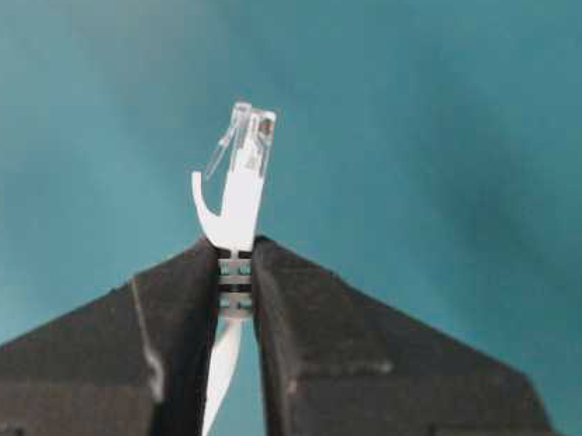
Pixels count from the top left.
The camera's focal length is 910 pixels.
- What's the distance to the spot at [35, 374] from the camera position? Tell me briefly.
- The scene depth at the spot at [35, 374] is 83 millimeters.
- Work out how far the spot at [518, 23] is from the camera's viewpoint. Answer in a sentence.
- Looking through the camera, the spot at [518, 23] is about 263 millimeters away.
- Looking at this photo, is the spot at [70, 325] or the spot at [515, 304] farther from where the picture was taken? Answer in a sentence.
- Of the spot at [70, 325] and the spot at [515, 304], the one with the larger depth is the spot at [515, 304].
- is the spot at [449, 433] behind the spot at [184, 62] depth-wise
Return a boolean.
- false
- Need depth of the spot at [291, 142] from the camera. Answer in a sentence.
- From where the picture was taken, the spot at [291, 142] is about 253 millimeters away.
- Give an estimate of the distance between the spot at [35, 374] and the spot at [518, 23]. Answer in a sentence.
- The real-world distance between the spot at [35, 374] and the spot at [518, 23] is approximately 212 millimeters.
